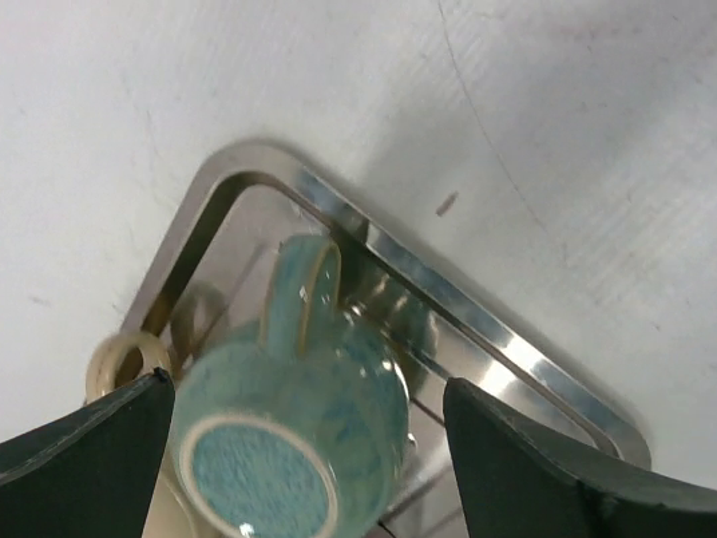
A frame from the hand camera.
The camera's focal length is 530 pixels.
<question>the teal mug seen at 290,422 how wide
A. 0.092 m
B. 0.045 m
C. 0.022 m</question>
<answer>A</answer>
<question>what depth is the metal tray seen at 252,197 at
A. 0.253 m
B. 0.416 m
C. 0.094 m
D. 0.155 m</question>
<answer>A</answer>
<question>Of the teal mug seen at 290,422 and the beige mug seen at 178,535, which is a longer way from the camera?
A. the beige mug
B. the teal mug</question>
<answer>A</answer>
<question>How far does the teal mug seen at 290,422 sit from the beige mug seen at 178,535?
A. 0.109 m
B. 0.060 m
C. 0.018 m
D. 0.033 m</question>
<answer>A</answer>
